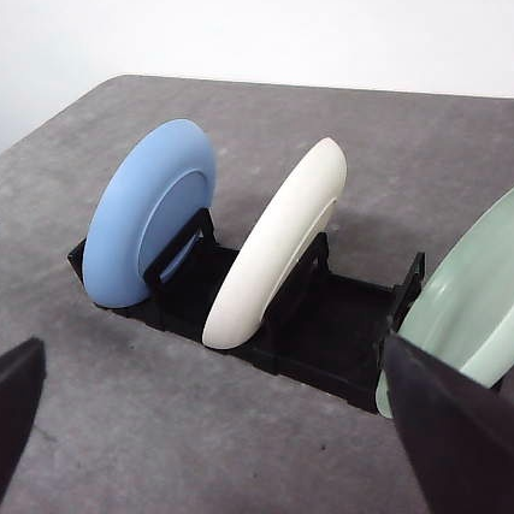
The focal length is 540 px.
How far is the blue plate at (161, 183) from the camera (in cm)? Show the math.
Actual span ~ 18.4 cm
Edge pixels: (89, 295), (201, 131)
Apparent span = sqrt((201 - 89)**2 + (295 - 131)**2) = 199 px
Distance from the camera = focal length * actual span / apparent span = 540 * 18.4 / 199 = 49.9 cm
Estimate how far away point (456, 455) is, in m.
0.092
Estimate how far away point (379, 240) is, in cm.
57.1
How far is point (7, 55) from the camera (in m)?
1.345
